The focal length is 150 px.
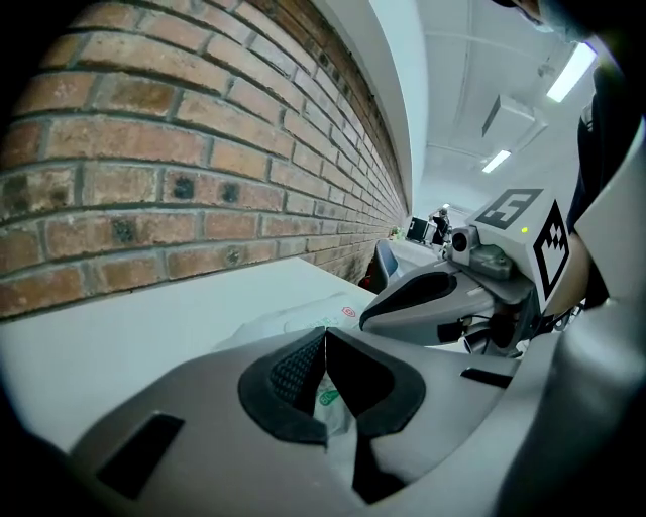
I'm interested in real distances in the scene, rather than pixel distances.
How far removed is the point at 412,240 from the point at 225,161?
3.31 m

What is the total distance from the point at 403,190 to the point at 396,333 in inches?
90.29

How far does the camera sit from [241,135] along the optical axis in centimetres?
20.5

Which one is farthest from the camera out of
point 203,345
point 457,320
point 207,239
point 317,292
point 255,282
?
point 317,292

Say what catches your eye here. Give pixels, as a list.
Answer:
- pack [293, 315]

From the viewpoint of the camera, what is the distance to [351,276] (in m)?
1.06

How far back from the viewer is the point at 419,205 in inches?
156.91

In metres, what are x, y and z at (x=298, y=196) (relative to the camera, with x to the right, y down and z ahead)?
(-0.064, -0.152, 0.376)

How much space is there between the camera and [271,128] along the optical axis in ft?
0.79

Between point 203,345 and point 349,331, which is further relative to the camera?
point 203,345

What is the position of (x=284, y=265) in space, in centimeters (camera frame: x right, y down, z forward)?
(-10.0, 2.5, 38.1)

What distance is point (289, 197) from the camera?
353 mm

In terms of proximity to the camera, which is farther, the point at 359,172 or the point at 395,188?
the point at 395,188

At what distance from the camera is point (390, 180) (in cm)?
113.7

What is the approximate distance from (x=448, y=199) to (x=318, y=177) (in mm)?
4805

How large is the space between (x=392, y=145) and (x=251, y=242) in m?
1.13

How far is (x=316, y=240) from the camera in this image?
1.710 feet

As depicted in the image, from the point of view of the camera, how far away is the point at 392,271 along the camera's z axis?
1017 millimetres
